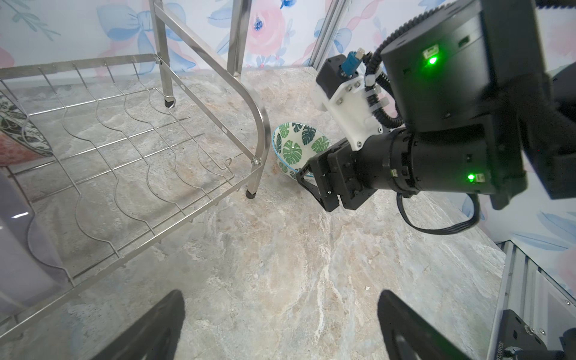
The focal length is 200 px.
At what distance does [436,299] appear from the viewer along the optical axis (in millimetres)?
338

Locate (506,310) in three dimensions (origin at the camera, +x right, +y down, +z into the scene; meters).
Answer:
(0.405, 0.213, 0.366)

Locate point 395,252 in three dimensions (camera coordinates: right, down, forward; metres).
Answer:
(0.202, 0.115, 0.364)

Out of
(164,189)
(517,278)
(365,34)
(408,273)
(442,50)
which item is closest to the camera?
(442,50)

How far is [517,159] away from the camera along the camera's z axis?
0.436 ft

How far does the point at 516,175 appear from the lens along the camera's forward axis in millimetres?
135

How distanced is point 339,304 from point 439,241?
0.280 meters

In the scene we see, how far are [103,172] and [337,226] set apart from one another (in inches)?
14.11

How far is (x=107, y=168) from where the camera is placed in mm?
281

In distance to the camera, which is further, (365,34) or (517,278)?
(365,34)

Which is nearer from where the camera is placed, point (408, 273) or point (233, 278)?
point (233, 278)

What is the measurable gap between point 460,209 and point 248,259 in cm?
55.3

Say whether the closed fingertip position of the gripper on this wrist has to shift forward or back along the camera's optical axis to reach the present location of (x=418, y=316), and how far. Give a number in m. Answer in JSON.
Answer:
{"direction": "back", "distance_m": 0.020}

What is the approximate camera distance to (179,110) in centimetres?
38.2

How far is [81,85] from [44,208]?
8.76 inches

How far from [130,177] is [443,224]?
60.2 cm

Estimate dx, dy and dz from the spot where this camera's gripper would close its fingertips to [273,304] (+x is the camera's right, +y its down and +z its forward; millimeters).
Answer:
(-12, 91, 161)

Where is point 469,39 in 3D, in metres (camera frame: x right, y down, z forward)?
(0.104, -0.076, 0.113)

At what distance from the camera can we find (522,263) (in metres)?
0.461

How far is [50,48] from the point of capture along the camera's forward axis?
1.065 feet

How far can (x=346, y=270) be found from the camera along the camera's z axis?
12.33 inches

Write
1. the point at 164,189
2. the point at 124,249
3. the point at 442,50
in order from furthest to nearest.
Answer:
the point at 164,189, the point at 124,249, the point at 442,50

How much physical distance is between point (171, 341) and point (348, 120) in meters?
0.217

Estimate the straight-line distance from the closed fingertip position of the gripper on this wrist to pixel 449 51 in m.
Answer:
0.158

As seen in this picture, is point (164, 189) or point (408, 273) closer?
point (164, 189)

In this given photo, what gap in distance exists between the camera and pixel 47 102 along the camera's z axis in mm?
307

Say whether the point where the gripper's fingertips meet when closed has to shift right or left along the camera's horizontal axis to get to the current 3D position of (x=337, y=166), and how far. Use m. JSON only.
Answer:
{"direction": "right", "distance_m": 0.057}
